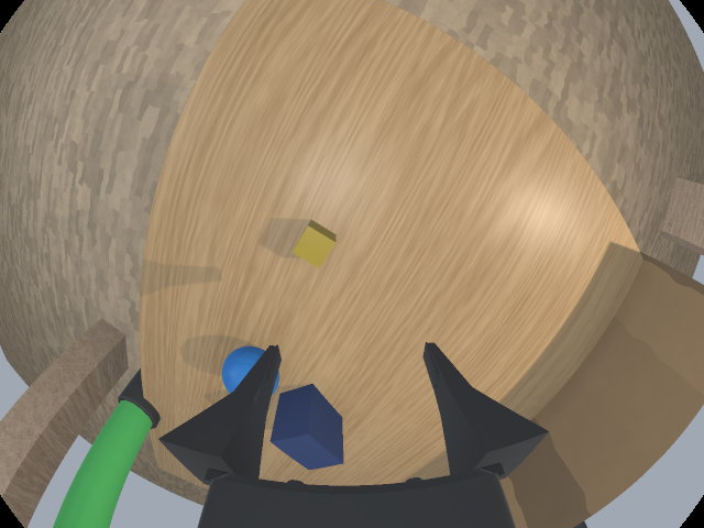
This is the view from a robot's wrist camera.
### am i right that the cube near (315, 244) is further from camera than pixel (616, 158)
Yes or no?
No.

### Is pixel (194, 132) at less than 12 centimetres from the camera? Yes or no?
No.

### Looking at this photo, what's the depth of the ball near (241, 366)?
22.3 centimetres.

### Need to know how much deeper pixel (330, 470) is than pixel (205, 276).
14.6 centimetres.

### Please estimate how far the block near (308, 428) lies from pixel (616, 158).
181.3 centimetres.

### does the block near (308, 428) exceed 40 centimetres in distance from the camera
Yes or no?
No.

